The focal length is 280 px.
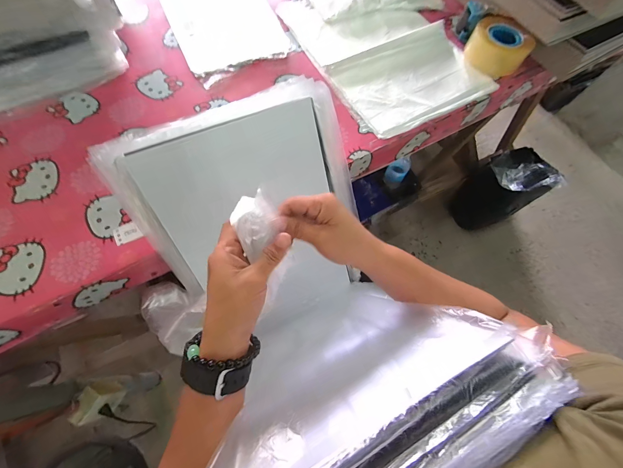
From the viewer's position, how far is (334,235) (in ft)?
0.88

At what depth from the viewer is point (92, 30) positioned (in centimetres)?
50.8

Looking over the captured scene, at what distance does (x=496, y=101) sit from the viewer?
2.068 feet

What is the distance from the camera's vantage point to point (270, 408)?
0.25 m

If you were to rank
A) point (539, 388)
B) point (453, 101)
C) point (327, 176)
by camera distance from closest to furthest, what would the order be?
point (539, 388) → point (327, 176) → point (453, 101)

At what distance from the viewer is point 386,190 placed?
1.11 m

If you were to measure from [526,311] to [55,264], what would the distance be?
165.8 cm

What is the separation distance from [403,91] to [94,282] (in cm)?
66.5

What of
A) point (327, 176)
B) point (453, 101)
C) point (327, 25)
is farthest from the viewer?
point (327, 25)

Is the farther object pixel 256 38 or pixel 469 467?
pixel 256 38

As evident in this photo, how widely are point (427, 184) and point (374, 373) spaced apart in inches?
54.08

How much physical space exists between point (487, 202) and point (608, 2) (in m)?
0.87

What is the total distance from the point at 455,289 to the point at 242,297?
9.58 inches

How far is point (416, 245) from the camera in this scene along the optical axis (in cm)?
136.0

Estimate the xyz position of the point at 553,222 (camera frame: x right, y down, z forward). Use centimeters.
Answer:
(125.8, -5.9, 143.5)

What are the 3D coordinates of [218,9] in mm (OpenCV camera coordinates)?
(-214, -515, 635)

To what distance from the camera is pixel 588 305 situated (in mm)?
1312

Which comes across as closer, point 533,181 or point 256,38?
point 256,38

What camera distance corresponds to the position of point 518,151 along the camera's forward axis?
1.20m

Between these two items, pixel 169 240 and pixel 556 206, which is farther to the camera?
pixel 556 206

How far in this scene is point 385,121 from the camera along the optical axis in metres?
0.55

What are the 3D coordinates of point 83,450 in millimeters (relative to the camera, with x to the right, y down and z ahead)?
(-797, 756, 967)

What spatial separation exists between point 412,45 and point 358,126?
0.806 ft
